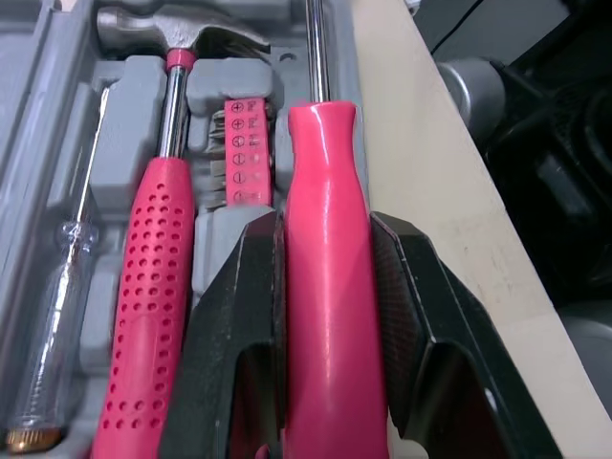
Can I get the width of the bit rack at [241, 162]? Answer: roughly 16 millimeters
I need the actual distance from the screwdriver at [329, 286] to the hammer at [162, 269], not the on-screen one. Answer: approx 60 millimeters
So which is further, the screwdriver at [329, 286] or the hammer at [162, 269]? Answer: That would be the hammer.
